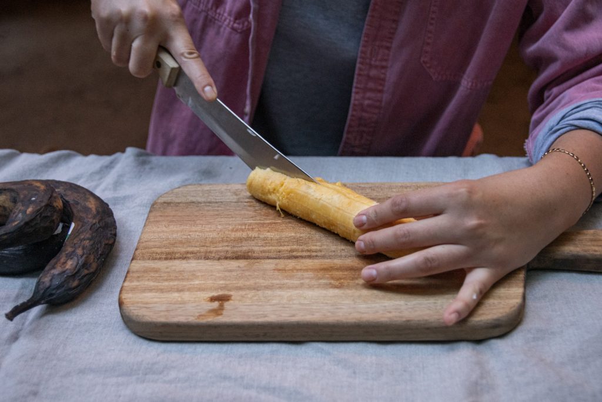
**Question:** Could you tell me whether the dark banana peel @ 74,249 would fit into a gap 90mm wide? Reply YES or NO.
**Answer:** YES

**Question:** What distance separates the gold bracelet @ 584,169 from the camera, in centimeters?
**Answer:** 69.2cm

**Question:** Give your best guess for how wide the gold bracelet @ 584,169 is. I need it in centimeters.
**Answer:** 0.3cm

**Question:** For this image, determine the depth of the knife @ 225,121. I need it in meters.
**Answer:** 0.755m

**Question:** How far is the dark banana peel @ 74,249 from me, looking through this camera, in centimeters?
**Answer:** 67.8cm

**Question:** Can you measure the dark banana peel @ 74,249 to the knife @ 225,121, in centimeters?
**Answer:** 18.2cm

